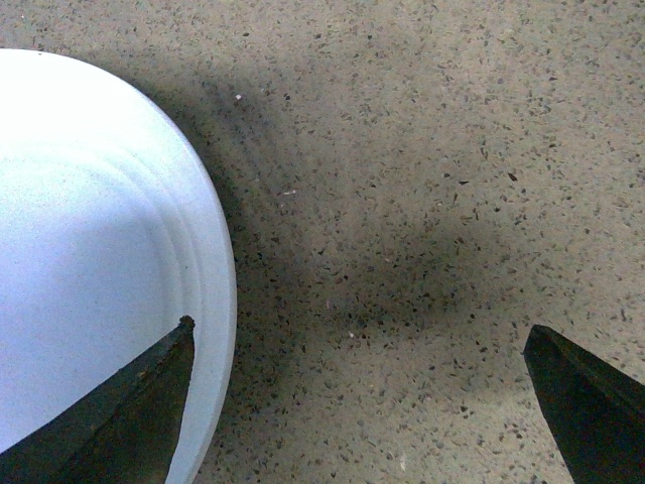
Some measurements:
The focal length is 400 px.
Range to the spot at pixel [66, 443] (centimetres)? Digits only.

6.2

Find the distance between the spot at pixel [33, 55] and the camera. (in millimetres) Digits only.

168

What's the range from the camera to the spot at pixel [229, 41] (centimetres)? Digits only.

19.9

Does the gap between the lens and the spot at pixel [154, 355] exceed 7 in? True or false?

False.

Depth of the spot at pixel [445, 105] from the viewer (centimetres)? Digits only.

18.2

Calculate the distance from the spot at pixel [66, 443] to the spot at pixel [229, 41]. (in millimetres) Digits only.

191

